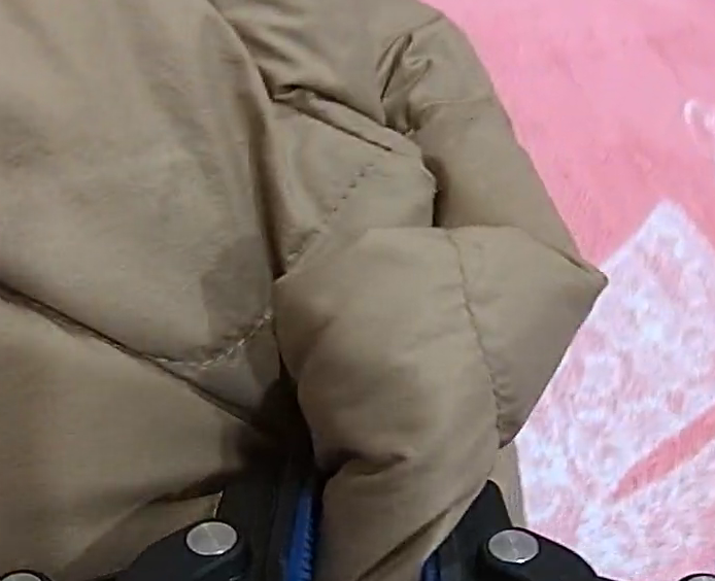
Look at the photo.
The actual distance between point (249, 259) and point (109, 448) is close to 42 millimetres.
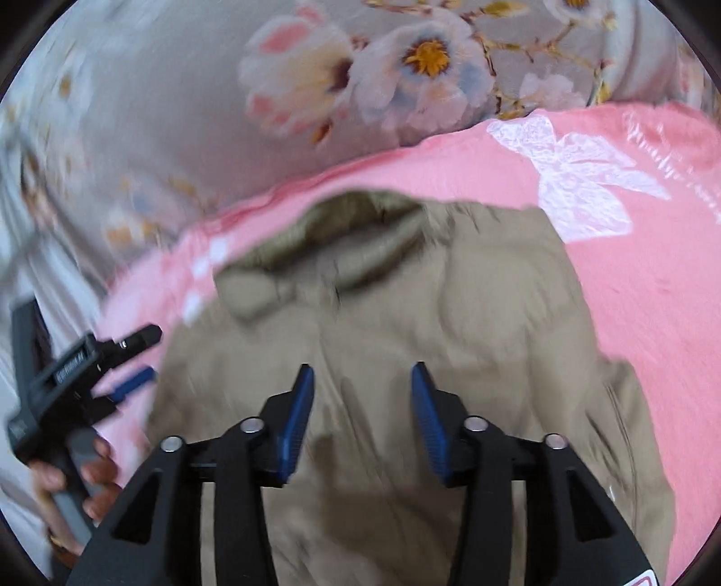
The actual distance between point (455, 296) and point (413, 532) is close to 145 millimetres.
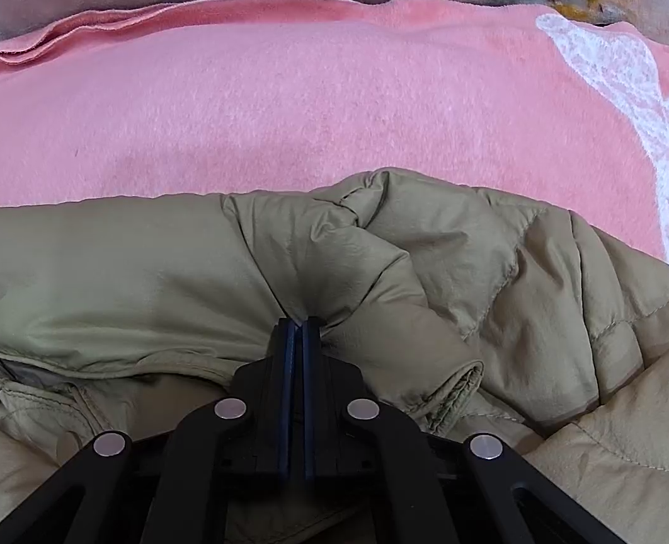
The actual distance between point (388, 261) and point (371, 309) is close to 14 millimetres.
